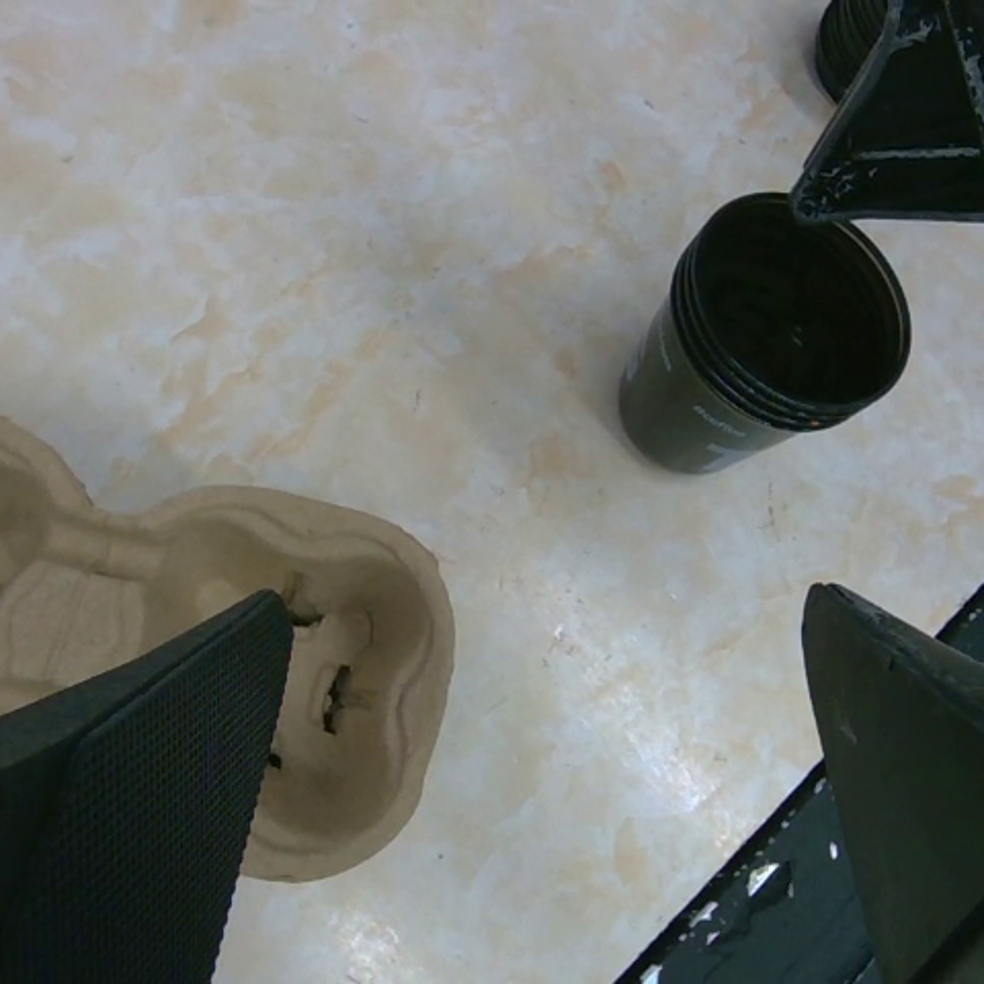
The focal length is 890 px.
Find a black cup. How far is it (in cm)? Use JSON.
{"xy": [775, 347], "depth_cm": 34.4}
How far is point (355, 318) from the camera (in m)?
0.387
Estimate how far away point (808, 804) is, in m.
0.375
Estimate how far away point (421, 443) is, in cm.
37.7
